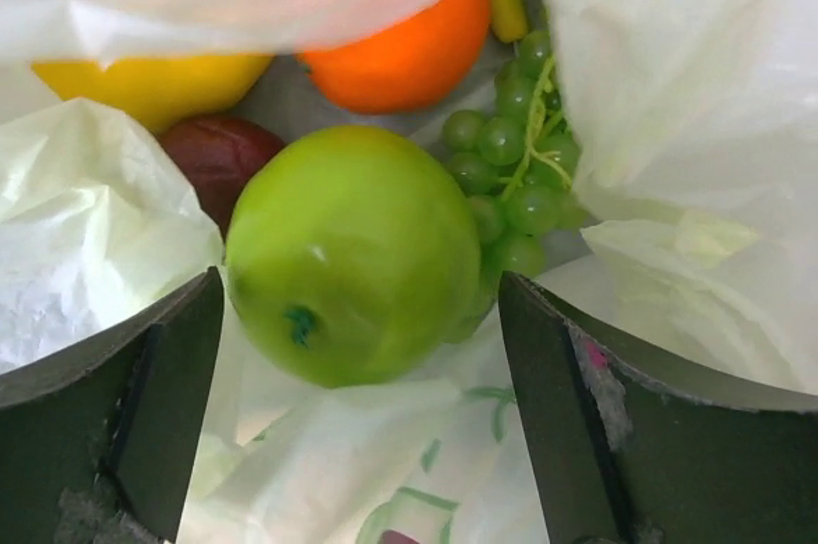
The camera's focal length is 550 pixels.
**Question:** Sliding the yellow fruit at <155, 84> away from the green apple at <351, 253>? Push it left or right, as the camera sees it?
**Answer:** left

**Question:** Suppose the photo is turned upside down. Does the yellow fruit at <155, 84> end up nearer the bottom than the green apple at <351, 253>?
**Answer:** yes

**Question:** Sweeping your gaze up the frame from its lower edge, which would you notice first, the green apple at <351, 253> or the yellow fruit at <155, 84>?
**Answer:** the green apple

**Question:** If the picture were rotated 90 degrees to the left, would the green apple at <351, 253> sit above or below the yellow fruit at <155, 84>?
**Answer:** above

